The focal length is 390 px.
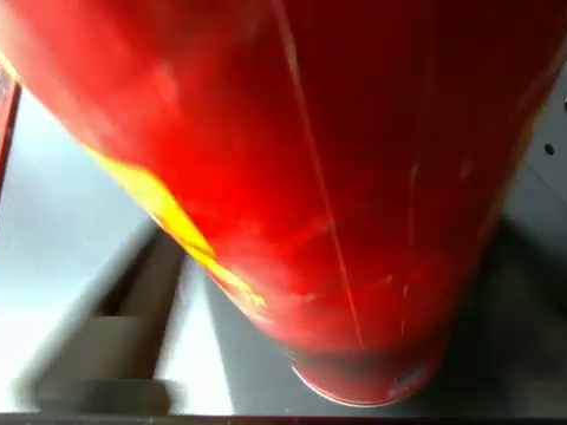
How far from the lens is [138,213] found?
23.9 cm

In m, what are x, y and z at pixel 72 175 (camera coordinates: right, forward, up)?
(-0.145, 0.275, 0.026)

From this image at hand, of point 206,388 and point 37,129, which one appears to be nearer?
point 206,388

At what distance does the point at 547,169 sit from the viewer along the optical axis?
16.9 cm

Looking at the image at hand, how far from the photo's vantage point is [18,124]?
1.066 feet

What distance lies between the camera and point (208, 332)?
0.612 ft

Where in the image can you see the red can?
[319, 177]

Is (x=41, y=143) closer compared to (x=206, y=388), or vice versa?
(x=206, y=388)

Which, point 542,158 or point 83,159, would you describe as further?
point 83,159

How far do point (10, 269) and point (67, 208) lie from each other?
0.047 metres

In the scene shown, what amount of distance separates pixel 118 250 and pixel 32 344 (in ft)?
0.200

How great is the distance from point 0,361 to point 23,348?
11 millimetres

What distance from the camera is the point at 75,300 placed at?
8.38 inches

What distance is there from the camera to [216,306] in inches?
7.60

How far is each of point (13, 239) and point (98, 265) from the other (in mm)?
72

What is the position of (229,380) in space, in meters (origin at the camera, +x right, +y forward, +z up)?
(-0.023, 0.171, -0.074)

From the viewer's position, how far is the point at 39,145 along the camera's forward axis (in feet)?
0.984

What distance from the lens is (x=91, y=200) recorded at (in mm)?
256
